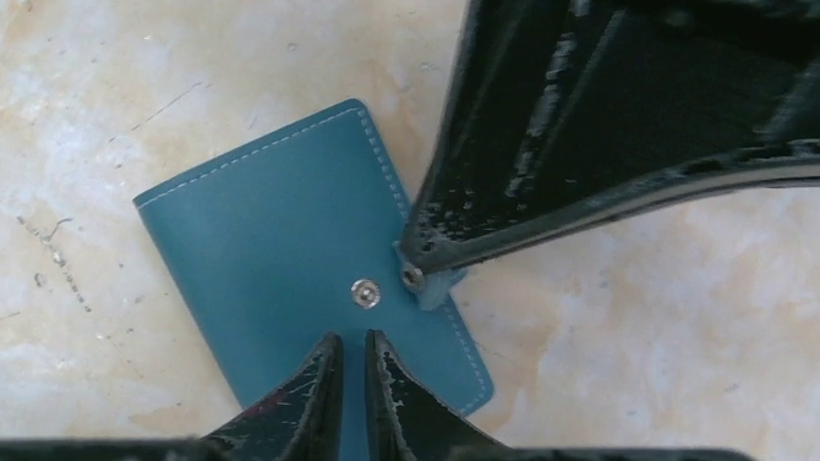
### Along the approach direction, how far is the card holder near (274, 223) past the fingertips? (in centimetres) Tell me briefly.
About 2.6 centimetres along the axis.

### right shift needed to reach the card holder? Answer yes or no.
no

